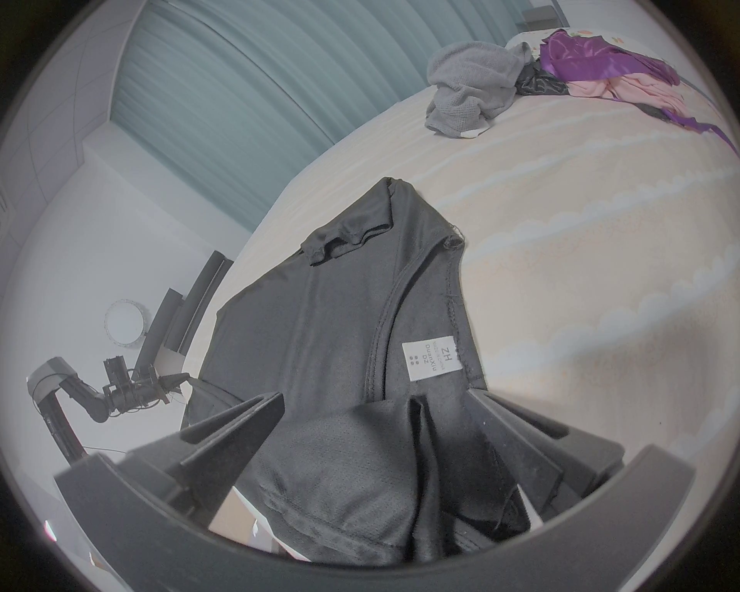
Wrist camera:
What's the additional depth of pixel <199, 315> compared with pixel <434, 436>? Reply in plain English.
Around 160.2cm deeper.
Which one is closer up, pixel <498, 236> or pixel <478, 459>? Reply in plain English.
Pretty sure it's pixel <478, 459>.
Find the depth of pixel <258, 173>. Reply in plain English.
About 153.0cm from the camera.
